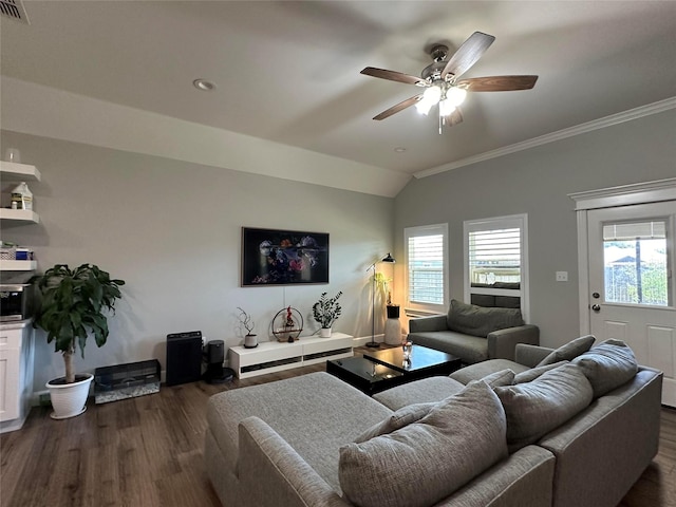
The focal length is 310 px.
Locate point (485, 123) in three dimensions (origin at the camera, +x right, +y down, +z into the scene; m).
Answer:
(1.61, -1.42, 3.42)

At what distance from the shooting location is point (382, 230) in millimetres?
5645

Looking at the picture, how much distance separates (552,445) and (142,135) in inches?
165

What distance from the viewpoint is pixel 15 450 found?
2283 millimetres

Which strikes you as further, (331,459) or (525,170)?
(525,170)

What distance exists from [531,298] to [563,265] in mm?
532

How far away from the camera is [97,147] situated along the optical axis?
336 centimetres

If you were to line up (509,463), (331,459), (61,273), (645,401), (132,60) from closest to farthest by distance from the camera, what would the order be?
1. (509,463)
2. (331,459)
3. (645,401)
4. (132,60)
5. (61,273)

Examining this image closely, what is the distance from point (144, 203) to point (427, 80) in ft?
10.6

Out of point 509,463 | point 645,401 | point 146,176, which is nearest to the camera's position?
point 509,463

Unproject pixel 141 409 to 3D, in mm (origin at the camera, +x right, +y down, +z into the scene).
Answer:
(-1850, 1463, 2943)

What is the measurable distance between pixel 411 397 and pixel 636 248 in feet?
9.56

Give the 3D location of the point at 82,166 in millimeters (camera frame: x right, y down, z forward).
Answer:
(-2680, -915, 3293)

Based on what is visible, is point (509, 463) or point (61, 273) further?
point (61, 273)

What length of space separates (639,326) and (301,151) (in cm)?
427

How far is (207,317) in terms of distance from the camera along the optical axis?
12.9 ft

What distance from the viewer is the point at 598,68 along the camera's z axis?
2471 millimetres

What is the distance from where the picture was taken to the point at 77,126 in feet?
10.3

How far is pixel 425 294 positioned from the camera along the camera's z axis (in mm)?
5238

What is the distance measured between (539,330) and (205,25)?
4.48 meters

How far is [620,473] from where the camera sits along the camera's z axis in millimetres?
1637

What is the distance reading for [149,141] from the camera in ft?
11.4
